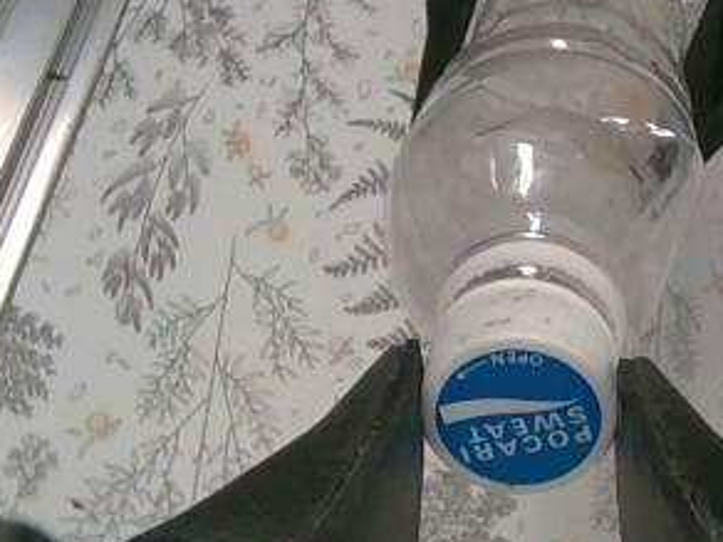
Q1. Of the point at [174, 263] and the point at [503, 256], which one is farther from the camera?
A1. the point at [174, 263]

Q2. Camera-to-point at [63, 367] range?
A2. 15.8 inches

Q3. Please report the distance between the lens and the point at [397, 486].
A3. 4.5 inches

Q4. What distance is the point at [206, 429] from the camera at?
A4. 16.1 inches

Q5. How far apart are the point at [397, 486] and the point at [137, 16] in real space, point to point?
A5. 14.6 inches

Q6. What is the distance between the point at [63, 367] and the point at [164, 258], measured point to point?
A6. 2.3 inches

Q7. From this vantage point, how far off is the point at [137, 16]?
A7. 17.6 inches

